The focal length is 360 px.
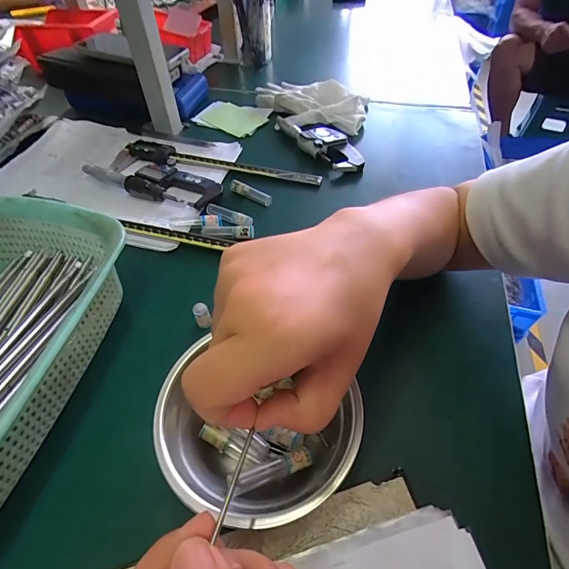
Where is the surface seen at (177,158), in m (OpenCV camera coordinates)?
(-0.143, -0.169, 0.481)

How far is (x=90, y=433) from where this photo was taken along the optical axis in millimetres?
281

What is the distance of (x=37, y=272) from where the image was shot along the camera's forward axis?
321mm

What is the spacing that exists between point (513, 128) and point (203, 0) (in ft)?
4.99

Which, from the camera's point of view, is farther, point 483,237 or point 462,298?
point 462,298

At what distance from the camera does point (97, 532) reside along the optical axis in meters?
0.23

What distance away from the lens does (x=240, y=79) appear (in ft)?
2.24

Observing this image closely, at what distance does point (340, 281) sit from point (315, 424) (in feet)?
0.21

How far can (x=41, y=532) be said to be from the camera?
23.7cm

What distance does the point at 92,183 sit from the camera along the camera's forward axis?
0.45 m

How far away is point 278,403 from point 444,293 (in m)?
0.24

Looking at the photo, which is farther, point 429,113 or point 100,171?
point 429,113

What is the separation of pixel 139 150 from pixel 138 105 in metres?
0.07

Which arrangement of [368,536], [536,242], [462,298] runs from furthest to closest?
[462,298] > [536,242] > [368,536]

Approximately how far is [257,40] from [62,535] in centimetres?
74.4

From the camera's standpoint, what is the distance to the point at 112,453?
271 mm

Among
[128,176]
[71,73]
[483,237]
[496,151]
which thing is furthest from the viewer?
[496,151]

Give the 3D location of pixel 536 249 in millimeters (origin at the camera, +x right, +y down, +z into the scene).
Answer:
(162, -23, 231)

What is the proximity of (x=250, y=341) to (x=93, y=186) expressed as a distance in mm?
415

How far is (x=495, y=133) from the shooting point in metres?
1.46

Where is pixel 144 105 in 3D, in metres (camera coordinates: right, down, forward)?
(-0.195, -0.248, 0.499)

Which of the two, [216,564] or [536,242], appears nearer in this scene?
[216,564]

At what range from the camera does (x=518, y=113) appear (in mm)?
1632
